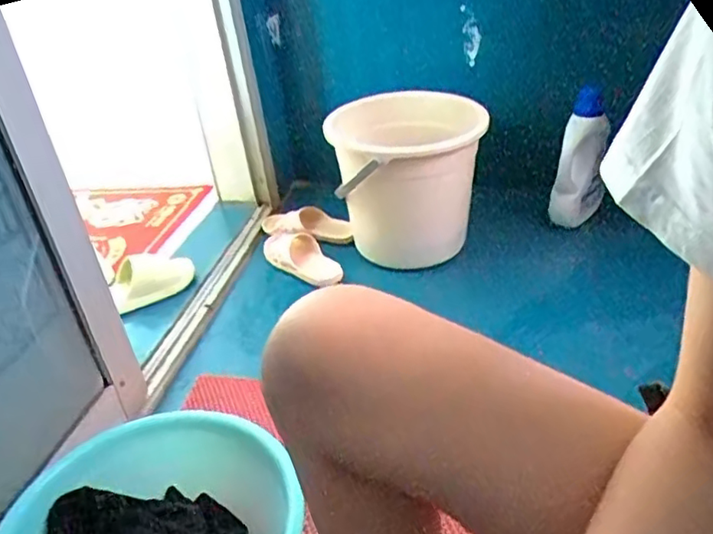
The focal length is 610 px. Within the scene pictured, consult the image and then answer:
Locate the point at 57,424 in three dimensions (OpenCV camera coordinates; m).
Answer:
(-0.414, 0.218, 0.844)

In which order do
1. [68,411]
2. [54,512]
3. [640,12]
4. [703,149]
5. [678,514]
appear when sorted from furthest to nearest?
[640,12]
[68,411]
[54,512]
[678,514]
[703,149]

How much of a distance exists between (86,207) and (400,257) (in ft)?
2.66

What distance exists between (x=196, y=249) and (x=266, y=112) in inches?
15.44

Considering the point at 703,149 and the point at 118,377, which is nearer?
the point at 703,149

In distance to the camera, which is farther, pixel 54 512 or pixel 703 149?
pixel 54 512

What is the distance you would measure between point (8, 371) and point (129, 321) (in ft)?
1.16

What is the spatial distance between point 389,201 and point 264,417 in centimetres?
43.5

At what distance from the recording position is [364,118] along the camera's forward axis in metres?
1.18

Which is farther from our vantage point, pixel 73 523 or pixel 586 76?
pixel 586 76

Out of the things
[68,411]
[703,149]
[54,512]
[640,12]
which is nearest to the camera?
[703,149]

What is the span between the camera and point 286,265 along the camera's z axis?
1.27 meters

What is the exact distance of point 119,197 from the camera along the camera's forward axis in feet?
4.87

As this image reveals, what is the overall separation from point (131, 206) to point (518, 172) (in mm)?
946

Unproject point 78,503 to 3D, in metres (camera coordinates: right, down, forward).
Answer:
(-0.327, 0.278, 0.717)

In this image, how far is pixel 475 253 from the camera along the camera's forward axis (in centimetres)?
125.7

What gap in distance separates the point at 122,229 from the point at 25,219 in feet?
2.02

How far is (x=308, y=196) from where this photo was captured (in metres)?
1.51

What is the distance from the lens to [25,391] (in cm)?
79.3

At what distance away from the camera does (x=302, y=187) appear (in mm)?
1480

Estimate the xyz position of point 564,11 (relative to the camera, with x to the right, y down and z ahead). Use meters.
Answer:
(0.391, -0.482, 1.142)

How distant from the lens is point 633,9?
1.17 metres

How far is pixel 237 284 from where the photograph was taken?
48.01 inches
